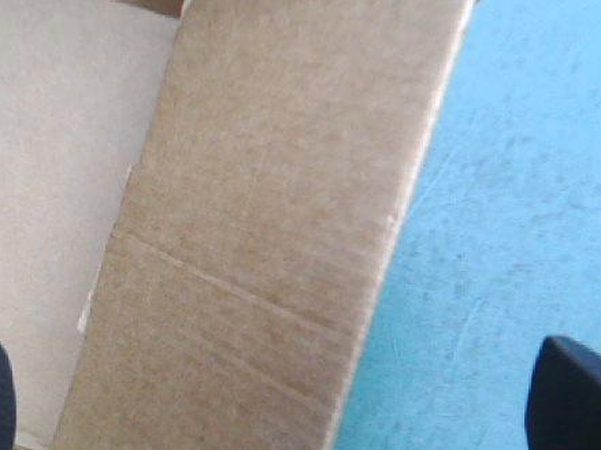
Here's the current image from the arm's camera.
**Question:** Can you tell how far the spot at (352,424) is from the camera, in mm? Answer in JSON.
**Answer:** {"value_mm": 266}

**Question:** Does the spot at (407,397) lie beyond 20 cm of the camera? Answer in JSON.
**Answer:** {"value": true}

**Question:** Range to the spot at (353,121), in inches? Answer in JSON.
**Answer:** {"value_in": 6.5}

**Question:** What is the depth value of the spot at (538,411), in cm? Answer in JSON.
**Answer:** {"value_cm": 12.2}

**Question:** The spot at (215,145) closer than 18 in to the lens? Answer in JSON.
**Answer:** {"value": true}

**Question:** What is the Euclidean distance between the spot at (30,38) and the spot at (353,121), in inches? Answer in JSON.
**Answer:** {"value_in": 6.5}

